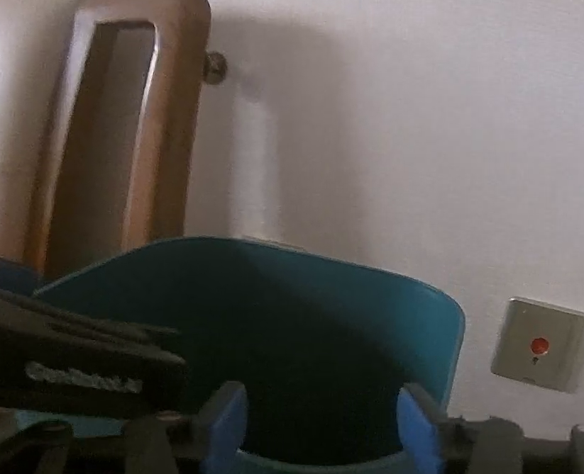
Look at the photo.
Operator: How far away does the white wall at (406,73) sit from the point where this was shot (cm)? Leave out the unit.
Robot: 45.5
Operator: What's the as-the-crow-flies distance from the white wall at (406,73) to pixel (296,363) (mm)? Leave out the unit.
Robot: 273
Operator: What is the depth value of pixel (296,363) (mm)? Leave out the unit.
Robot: 402
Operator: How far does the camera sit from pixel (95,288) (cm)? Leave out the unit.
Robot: 31.1
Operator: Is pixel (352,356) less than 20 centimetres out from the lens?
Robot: No.
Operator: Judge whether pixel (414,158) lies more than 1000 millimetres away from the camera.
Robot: No.
